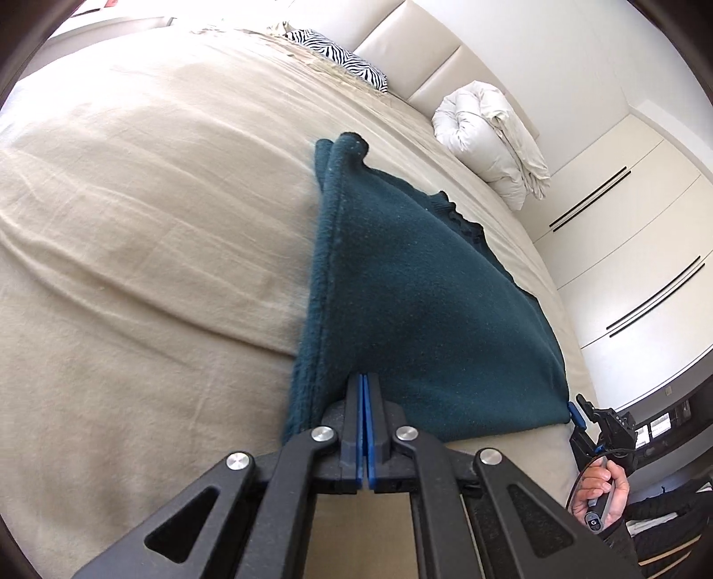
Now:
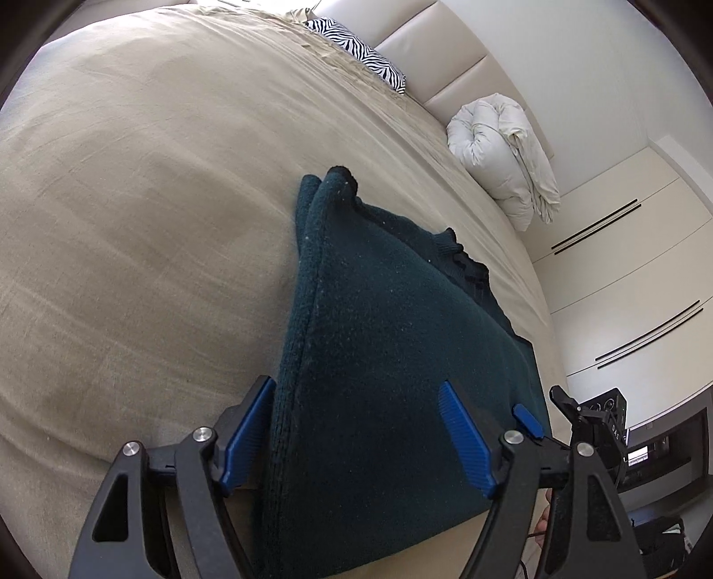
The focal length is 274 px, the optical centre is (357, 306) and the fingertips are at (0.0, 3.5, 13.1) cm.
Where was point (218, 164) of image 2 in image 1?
[246, 131]
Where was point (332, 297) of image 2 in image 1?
[351, 207]
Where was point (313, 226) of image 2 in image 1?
[334, 163]
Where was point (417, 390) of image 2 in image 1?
[429, 289]
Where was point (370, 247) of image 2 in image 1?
[376, 189]
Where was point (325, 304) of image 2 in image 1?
[347, 209]
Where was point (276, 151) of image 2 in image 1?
[286, 128]
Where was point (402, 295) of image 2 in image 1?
[407, 221]
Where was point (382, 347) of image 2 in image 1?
[393, 252]
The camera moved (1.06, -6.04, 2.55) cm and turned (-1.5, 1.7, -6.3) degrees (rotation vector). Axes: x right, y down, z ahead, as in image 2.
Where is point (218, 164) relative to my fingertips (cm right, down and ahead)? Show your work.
Match in image 1: (246, 131)
Lens distortion: too large to triangulate
Depth ≈ 13.3 cm
Right of the camera ≈ -8.5 cm
Down from the camera ≈ -8.6 cm
Offset = (right, down, depth) − fingertips = (-8.5, -8.6, 13.3) − (0.0, 3.5, 13.1) = (-8.5, -12.1, 0.2) cm
If I closed now, would that point be between the fingertips? no
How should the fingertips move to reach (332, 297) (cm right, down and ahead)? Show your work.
Match in image 1: (351, 207)
Lens distortion: small
With the camera's turn undone = (351, 207) rotated by (1.5, -1.7, 6.3) degrees = (354, 198)
Disparity in y = 198 − 297 = -99 px
Pixels from centre = 198 − 306 = -108 px
Depth = (focal length × move down − pixels from centre × move ahead) / disparity = (274 × (-6.04) − (-108) × 2.55) / (-99) = (-1654.96 − (-275.4)) / (-99) = -1379.56 / (-99) = 13.9 cm
Right of the camera = (x − centre x) × depth / focal length = (332 − 357) × 13.9 / 274 = -1.3 cm
Down from the camera = (y − centre y) × depth / focal length = (297 − 306) × 13.9 / 274 = -0.5 cm
Offset = (right, down, depth) − fingertips = (-1.3, -0.5, 13.9) − (0.0, 3.5, 13.1) = (-1.3, -4.0, 0.8) cm
If I closed now, would that point be between the fingertips? no
